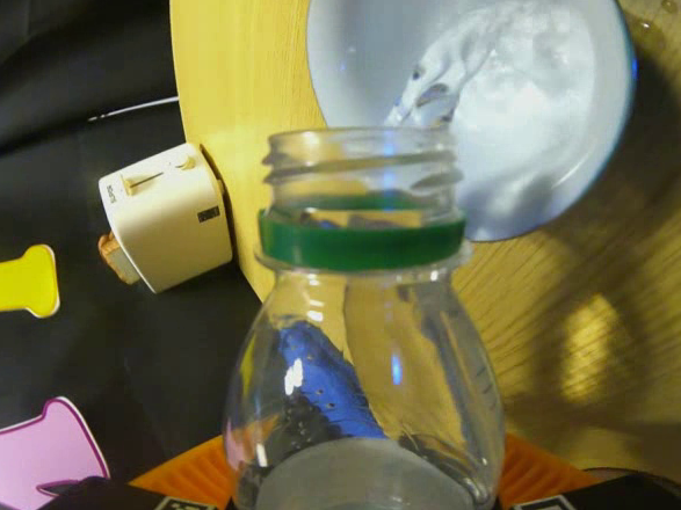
[request] Could you estimate how far the spot at column 115, row 213 is from the camera?
[reply] about 36.4 cm
[request] Is the spot at column 183, row 387 at a shallower depth than the spot at column 123, row 136?
[reply] yes
[request] Looking at this photo, would you say the spot at column 369, row 286 is nearer to the camera than the spot at column 538, row 289?
[reply] yes
[request] Camera-to-spot at column 652, row 160 range?
[reply] about 7.7 cm
